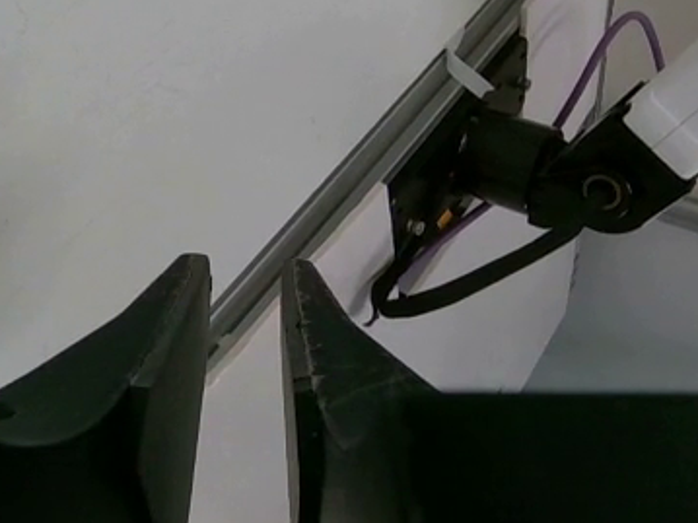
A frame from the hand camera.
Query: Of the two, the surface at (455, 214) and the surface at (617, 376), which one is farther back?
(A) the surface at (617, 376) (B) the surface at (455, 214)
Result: A
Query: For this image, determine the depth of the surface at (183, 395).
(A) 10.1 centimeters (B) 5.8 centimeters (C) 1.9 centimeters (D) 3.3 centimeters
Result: A
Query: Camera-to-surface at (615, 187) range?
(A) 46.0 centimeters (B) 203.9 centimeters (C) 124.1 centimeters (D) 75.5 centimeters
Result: A
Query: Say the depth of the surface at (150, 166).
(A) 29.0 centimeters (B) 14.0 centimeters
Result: A
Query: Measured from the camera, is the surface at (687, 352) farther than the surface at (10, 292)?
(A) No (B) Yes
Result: B
